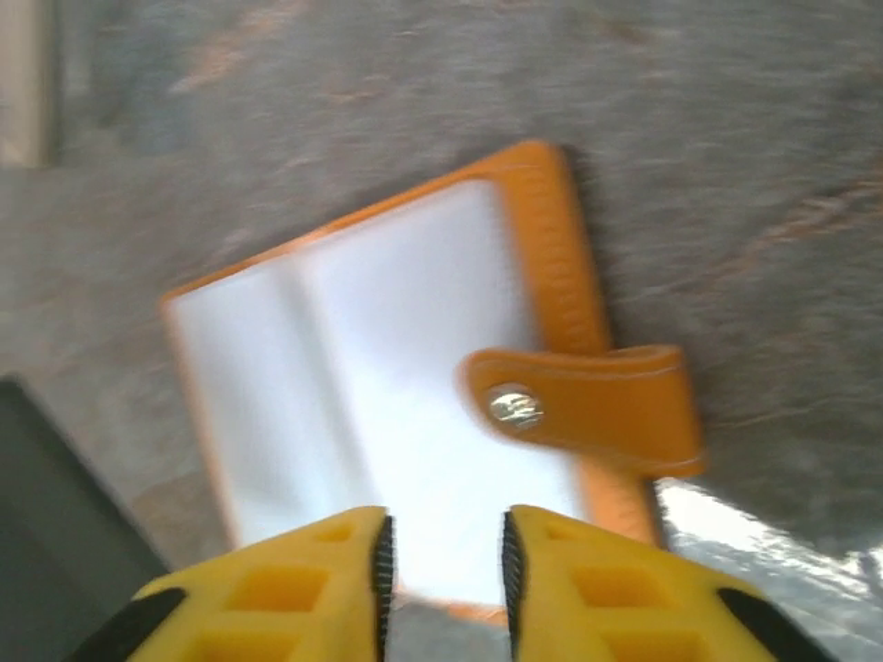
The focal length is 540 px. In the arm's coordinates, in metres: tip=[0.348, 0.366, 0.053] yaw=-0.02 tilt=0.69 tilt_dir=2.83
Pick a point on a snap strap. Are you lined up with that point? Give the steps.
Snap strap: pixel (587, 403)
Where the gripper would land if lowered vertically: (517, 475)
Gap right in the image: about 0.017 m
Gap up in the image: about 0.022 m
Image right, in the arm's axes = (cos(yaw), sin(yaw)) = (cos(-0.02), sin(-0.02)) = (1.000, -0.020)
Image up, in the arm's axes = (-sin(yaw), cos(yaw)) = (0.020, 1.000)
Move = gap right * image right + gap up * image up = 0.017 * (1.000, -0.020) + 0.022 * (0.020, 1.000) = (0.017, 0.022) m
Goal = tip + move = (0.348, 0.366) + (0.017, 0.022) = (0.365, 0.388) m
Length of the move = sqrt(0.017^2 + 0.022^2) = 0.028 m
Lined up (within 0.02 m)? 0.028 >= 0.02, so no
